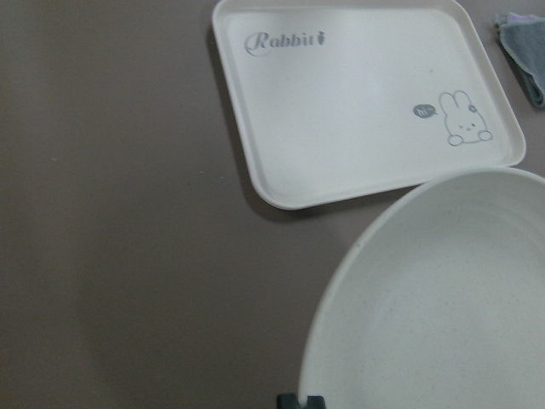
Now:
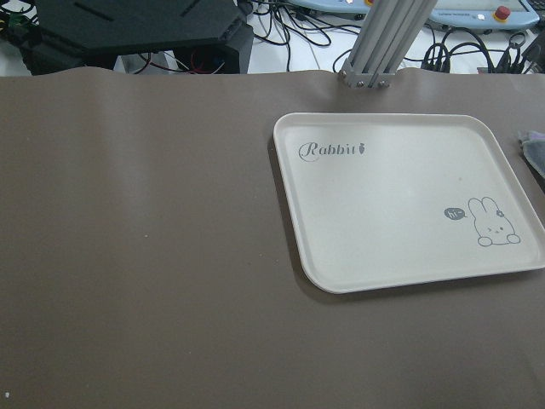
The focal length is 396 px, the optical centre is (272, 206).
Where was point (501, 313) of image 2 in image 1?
hidden
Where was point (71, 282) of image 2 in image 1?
out of view
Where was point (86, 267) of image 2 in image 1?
out of view
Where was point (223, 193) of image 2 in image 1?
[154, 100]
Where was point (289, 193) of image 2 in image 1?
[234, 96]
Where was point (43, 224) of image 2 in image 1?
out of view
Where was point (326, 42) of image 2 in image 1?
out of view
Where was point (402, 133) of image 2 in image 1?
[367, 17]
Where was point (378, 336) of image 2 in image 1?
[339, 252]
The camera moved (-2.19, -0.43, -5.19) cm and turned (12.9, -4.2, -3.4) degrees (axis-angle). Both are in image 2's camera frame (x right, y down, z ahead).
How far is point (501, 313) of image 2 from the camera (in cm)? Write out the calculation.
In image 1: hidden, so can't triangulate
Estimated depth ≈ 41.2 cm
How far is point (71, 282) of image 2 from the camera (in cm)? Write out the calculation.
In image 1: out of view, so can't triangulate
Estimated depth ≈ 33.9 cm
